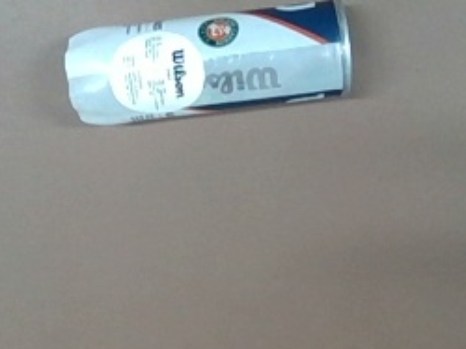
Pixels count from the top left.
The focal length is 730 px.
I want to know how far the can @ x=274, y=55 is from the camera. (in meters)

0.528 meters.

Can u tell how long the can @ x=274, y=55 is
(in meters)

0.210 meters.

How much jaw opening does the can @ x=274, y=55 require (meters)?

0.072 meters.

